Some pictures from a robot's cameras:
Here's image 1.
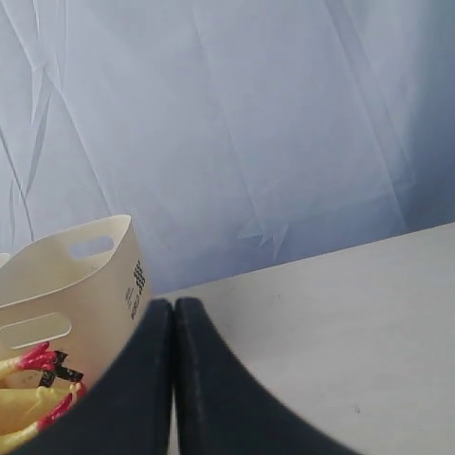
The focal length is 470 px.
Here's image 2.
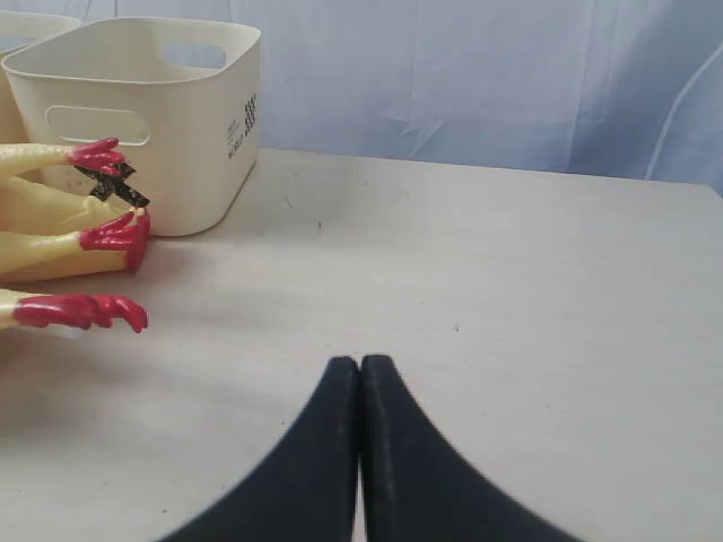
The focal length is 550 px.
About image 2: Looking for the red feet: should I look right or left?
left
